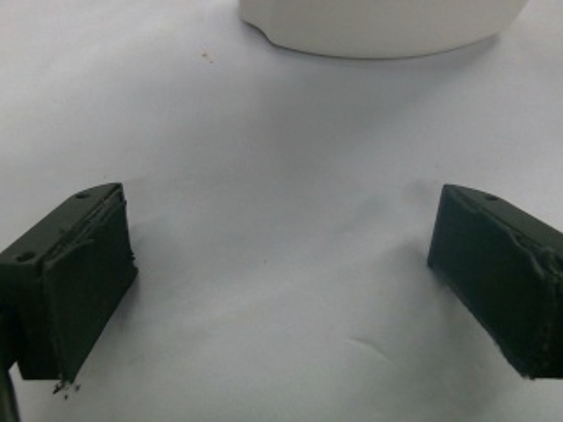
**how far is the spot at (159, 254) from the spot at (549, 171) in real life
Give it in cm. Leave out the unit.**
12.0

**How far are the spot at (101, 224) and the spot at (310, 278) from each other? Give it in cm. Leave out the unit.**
5.4

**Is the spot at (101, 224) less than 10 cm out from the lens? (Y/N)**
Y

